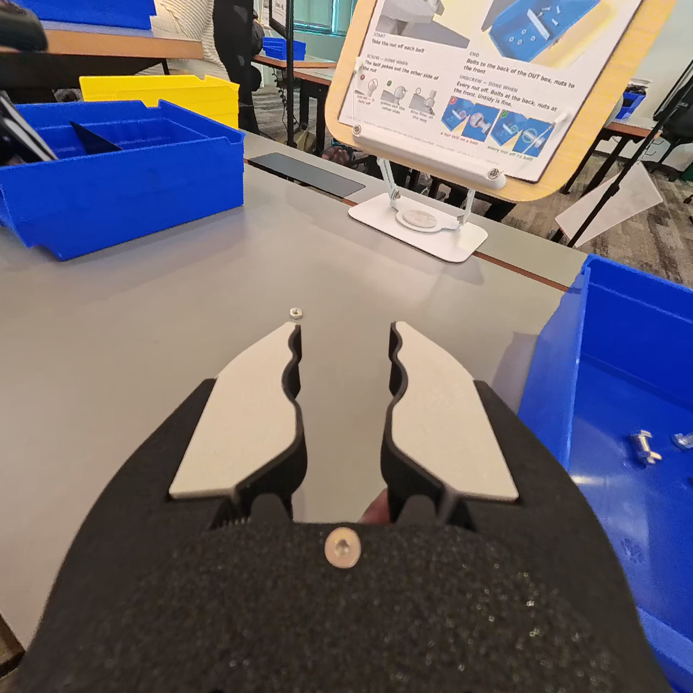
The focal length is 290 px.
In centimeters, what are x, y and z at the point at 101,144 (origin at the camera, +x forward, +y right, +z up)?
(39.8, -33.5, 27.7)

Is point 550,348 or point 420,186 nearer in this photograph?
point 550,348

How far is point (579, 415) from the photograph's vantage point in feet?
0.93

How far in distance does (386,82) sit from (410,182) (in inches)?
95.56

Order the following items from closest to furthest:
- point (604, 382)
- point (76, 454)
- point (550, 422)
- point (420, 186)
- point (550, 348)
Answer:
point (550, 422) < point (76, 454) < point (550, 348) < point (604, 382) < point (420, 186)

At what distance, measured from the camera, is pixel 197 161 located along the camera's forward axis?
38.8 cm

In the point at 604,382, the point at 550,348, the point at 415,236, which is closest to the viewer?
the point at 550,348

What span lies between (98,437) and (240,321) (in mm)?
152

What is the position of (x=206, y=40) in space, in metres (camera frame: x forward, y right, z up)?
(1.090, -0.524, 1.147)

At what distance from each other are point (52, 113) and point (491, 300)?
654 millimetres

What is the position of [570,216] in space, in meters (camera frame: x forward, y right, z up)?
(1.872, 1.439, 0.835)

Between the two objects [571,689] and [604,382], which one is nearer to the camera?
[571,689]

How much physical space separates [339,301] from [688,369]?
373 millimetres

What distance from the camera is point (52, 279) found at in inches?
12.54

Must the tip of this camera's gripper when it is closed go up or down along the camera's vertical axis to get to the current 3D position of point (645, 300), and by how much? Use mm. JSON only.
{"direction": "up", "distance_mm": 37}

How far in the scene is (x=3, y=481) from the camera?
18.9 centimetres

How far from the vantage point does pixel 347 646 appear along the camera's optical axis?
3.9 cm

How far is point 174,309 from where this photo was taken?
311 mm

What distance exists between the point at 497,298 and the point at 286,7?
3.804 feet

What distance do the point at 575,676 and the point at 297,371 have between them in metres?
0.09

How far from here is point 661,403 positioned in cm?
30.7

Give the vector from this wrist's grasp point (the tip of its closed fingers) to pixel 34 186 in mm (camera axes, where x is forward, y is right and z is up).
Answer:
(136, -300, 144)

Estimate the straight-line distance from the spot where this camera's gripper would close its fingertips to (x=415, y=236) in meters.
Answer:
0.41

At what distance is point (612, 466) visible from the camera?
0.25 metres

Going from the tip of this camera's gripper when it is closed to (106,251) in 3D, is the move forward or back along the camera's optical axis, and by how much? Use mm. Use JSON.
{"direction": "forward", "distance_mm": 219}

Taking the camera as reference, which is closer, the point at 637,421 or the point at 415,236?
the point at 637,421

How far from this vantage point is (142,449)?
7.0 centimetres
